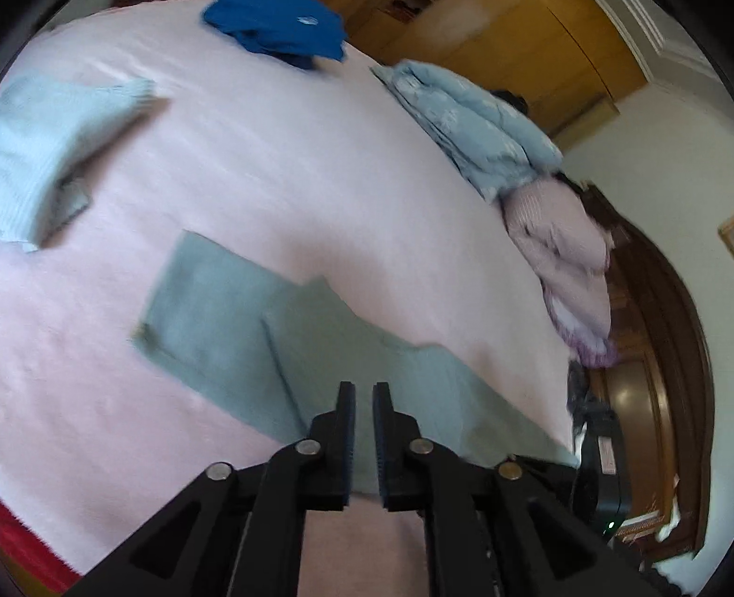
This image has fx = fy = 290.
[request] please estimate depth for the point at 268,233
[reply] It's 20.9 cm away.
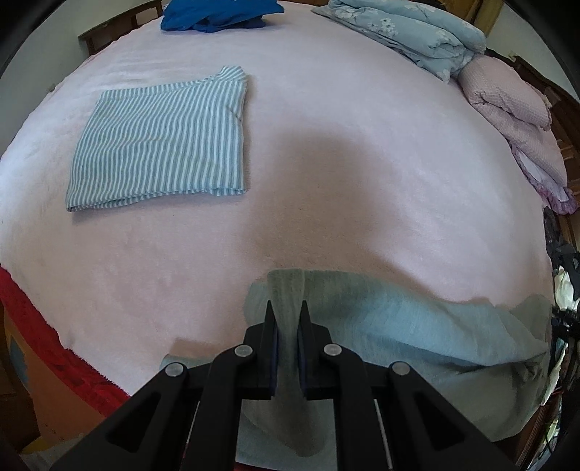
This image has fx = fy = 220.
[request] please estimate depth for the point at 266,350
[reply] It's 7.6 cm away.
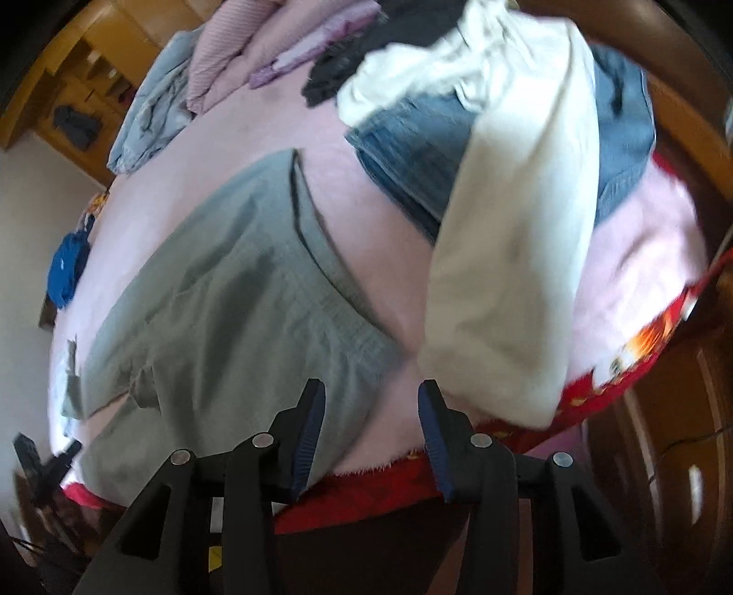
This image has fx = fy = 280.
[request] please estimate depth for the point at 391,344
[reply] It's 16.5 cm away.
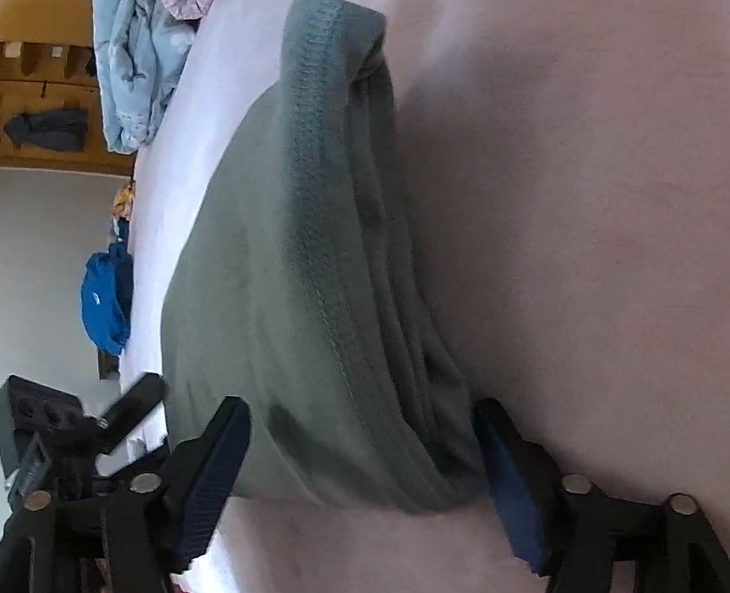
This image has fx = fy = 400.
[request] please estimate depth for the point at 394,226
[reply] It's 10.6 cm away.
